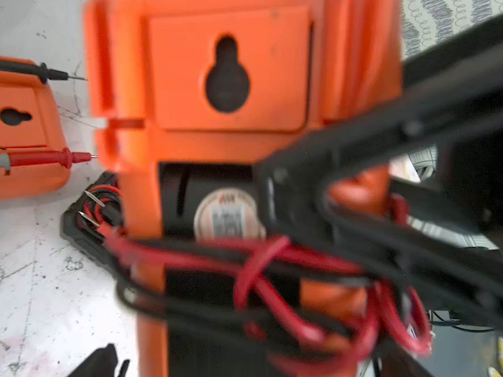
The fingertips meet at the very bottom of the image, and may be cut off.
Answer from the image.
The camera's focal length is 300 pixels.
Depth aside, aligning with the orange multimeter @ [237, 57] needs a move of 0.2 centimeters to the left and 8.4 centimeters up.
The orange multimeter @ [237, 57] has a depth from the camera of 6.3 centimeters.
